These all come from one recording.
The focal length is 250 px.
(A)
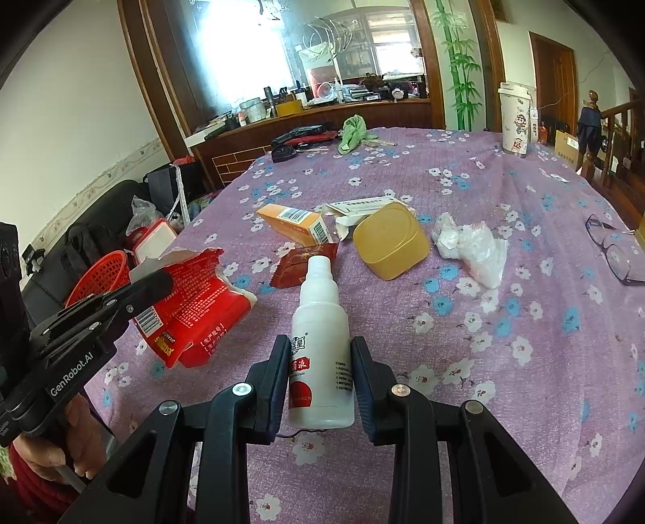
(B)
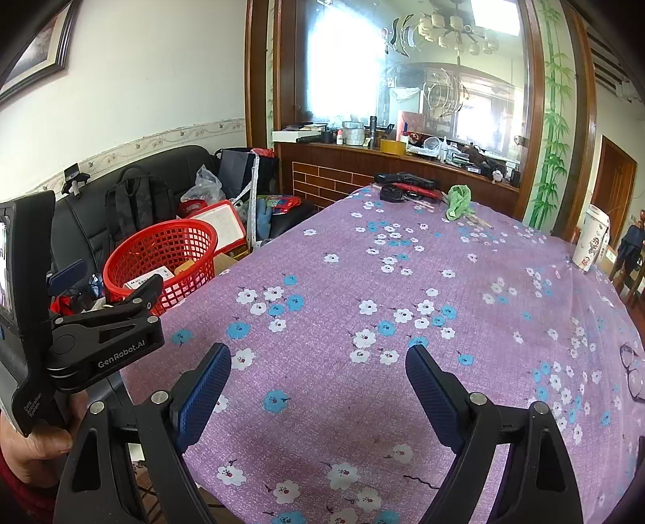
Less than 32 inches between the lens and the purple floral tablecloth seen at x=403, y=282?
Yes
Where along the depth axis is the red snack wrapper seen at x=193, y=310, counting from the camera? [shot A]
About 6.2 inches
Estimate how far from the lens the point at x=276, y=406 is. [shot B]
About 7.5 inches
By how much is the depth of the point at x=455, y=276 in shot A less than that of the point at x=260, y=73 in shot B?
34.3 inches
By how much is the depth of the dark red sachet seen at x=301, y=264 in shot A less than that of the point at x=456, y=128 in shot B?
21.6 inches
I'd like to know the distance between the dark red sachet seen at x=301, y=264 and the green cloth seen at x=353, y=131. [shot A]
About 18.9 inches
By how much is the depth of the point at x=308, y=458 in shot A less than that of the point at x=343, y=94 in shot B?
35.1 inches
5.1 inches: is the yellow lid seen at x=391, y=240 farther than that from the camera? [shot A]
Yes
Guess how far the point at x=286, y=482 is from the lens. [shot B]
About 5.3 inches
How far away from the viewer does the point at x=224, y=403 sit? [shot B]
About 7.4 inches
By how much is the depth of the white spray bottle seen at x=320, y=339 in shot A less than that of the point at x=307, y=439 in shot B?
2.4 inches
